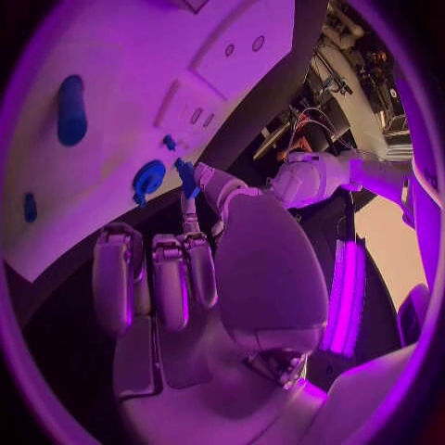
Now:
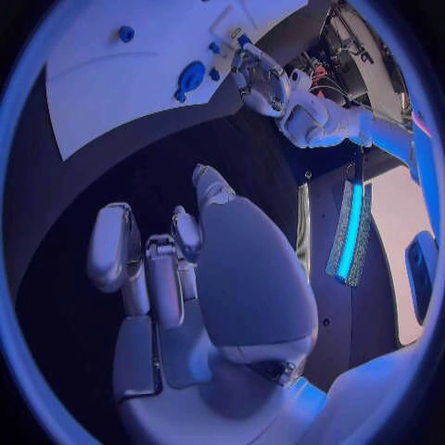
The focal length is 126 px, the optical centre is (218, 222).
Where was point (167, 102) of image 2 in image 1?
[127, 206]
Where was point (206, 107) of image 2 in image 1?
[182, 186]
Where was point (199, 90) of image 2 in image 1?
[166, 181]
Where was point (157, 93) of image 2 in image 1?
[110, 206]
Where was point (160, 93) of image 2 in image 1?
[115, 204]
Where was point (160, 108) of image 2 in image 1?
[121, 212]
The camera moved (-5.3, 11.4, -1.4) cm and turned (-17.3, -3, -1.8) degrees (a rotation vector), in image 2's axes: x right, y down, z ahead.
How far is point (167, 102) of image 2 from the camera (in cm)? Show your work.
In image 1: (127, 206)
Lens distortion: too large to triangulate
Depth ≈ 20.7 cm
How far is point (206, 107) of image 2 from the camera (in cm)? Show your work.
In image 1: (182, 186)
Lens distortion: too large to triangulate
Depth ≈ 37.4 cm
